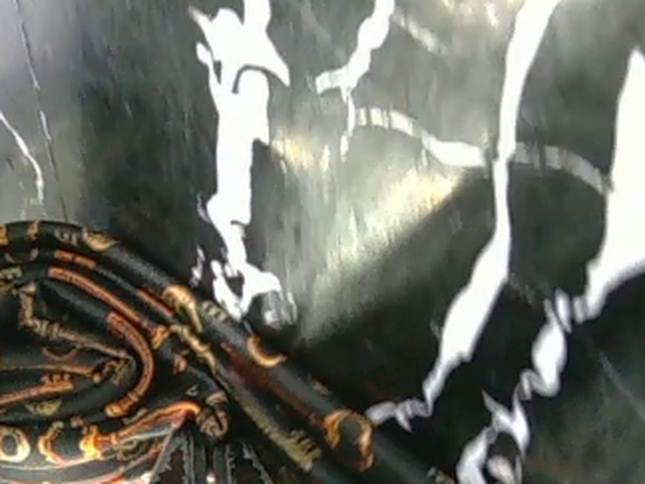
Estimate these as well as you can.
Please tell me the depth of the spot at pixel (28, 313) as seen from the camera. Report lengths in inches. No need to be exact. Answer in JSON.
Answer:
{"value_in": 5}
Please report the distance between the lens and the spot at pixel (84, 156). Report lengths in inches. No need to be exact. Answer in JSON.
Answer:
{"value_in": 5}
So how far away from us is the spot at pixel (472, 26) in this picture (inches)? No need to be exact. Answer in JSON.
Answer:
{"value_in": 3}
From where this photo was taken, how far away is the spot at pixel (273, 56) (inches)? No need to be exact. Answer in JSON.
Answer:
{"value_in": 3}
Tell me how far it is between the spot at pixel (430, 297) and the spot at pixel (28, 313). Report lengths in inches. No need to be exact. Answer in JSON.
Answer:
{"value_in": 3}
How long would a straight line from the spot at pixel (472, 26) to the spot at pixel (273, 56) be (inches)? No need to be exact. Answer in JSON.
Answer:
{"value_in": 1}
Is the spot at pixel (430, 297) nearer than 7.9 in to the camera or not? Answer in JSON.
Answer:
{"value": true}
